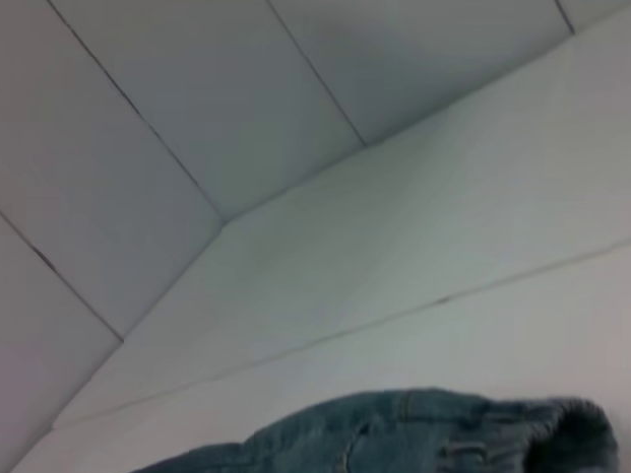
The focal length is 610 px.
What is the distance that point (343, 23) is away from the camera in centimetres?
101.8

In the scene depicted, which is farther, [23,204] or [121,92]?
[121,92]

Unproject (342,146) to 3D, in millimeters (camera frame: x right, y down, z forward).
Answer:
(52, -169, 1155)

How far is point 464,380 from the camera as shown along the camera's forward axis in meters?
0.413

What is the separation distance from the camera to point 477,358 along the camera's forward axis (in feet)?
1.389

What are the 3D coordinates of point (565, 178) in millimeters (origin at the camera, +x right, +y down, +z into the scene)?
(227, -53, 559)

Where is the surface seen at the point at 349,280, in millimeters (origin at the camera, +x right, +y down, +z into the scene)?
(37, 49, 677)

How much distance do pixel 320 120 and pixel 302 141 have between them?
61mm

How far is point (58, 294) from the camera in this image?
3.362 ft

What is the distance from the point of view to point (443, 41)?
0.979m

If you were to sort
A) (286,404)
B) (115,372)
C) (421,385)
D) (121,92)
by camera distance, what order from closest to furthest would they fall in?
(421,385), (286,404), (115,372), (121,92)

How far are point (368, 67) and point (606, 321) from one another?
754mm

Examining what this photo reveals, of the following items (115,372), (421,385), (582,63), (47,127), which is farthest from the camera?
(47,127)

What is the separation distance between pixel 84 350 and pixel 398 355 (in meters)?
0.709

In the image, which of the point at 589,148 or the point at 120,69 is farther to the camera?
the point at 120,69

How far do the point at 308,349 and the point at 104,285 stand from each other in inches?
23.97

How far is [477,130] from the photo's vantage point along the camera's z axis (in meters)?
0.828

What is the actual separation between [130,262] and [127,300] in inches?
2.86

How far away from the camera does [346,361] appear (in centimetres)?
53.2

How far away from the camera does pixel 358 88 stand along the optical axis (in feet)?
3.520

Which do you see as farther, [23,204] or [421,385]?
[23,204]

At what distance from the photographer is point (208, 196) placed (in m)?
1.315

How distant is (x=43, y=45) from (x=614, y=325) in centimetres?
107.7
